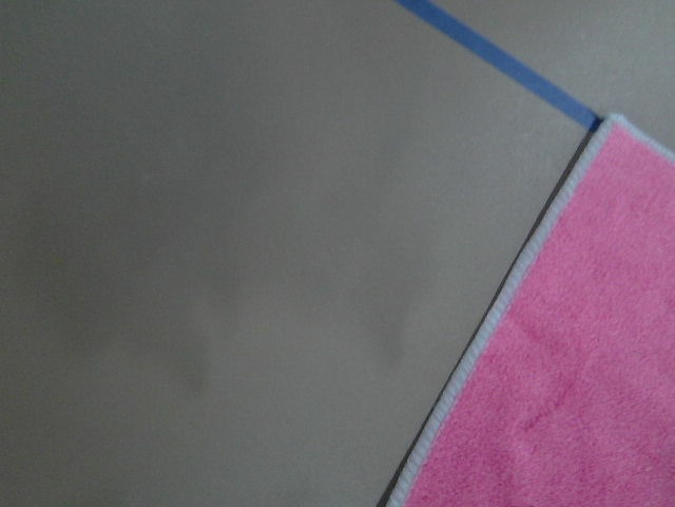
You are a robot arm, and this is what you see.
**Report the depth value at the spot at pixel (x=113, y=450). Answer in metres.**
0.205 metres

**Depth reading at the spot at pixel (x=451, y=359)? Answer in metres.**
0.227 metres

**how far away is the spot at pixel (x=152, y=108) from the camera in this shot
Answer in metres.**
0.213 metres

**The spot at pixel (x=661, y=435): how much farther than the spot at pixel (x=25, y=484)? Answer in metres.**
0.039 metres

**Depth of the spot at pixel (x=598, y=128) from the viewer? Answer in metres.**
0.243 metres

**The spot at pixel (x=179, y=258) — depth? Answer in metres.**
0.212 metres

